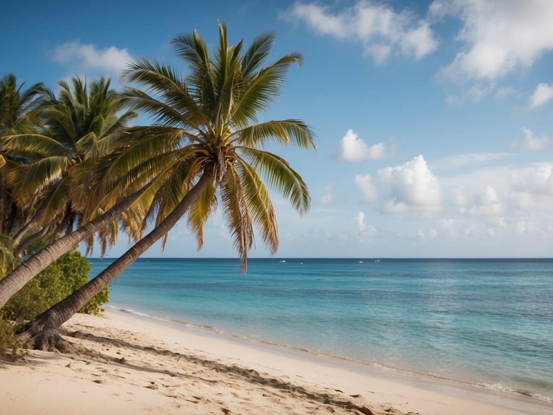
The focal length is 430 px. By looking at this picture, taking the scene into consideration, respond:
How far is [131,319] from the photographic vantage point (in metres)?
19.2

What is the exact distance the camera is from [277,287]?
45.2 meters

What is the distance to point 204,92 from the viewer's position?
10.0m

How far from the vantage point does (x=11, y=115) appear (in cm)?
1517

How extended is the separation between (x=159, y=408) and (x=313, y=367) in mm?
6745

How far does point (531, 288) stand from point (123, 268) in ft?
140

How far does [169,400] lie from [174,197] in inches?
244

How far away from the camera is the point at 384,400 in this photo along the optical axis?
317 inches

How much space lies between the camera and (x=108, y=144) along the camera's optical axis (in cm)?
1131

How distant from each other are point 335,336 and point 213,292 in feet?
76.5

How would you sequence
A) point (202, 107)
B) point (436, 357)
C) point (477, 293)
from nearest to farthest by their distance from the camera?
point (202, 107)
point (436, 357)
point (477, 293)

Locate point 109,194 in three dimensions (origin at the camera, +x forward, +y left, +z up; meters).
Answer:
(10.77, 4.17, 0.33)

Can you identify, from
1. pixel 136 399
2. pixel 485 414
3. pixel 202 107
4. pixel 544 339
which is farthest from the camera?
pixel 544 339

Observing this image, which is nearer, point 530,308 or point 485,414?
point 485,414

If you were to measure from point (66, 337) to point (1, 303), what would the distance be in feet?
9.10

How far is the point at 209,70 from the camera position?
9998mm

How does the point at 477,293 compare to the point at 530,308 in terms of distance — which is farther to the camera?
the point at 477,293

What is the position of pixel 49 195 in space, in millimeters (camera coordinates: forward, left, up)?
(12892, 6788, 350)

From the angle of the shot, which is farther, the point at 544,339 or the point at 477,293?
the point at 477,293

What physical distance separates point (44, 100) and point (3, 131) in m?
1.92

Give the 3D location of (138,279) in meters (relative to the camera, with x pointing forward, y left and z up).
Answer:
(61.67, 19.79, -10.25)

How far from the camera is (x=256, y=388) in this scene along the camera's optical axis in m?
7.60

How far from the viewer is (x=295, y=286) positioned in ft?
153
